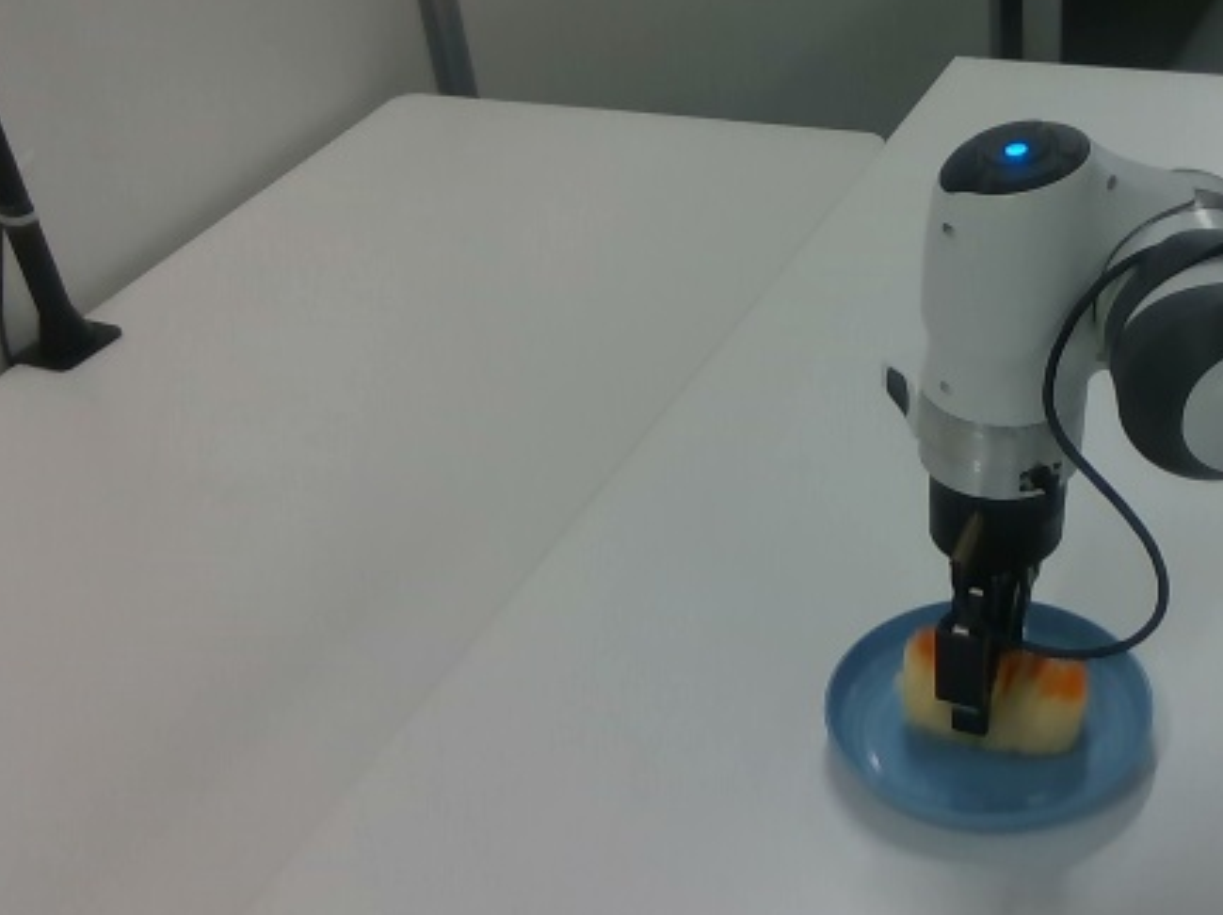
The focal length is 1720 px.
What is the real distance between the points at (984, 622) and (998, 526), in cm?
6.7
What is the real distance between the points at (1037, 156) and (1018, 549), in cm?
21.7
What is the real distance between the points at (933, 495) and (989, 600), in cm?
6.5
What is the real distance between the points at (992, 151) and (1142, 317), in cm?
10.8
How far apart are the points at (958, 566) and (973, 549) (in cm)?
1.7
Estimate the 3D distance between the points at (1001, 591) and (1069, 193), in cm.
24.7
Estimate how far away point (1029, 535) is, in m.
0.908
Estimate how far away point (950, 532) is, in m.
0.917
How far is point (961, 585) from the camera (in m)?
0.931
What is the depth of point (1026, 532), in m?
0.907
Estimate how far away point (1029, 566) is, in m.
0.922
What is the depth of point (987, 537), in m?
0.907
